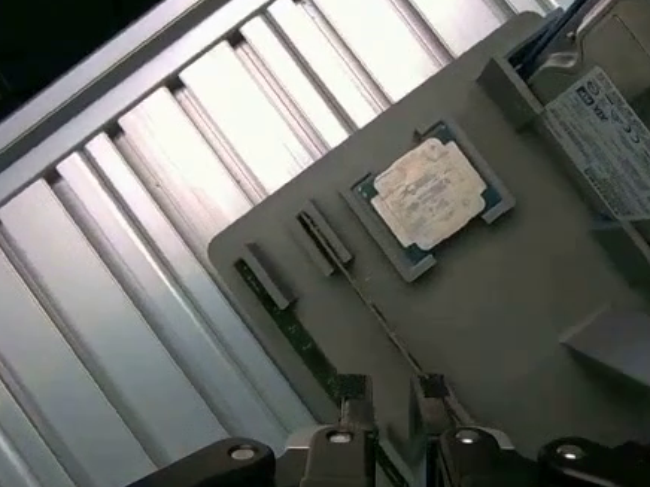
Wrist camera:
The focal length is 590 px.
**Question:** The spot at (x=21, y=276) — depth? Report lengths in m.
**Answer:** About 0.310m.

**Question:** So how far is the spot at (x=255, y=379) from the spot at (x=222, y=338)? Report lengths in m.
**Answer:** About 0.026m.

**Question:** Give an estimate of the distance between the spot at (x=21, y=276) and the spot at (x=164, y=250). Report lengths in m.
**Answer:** About 0.076m.

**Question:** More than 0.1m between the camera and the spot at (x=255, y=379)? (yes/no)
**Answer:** Yes.

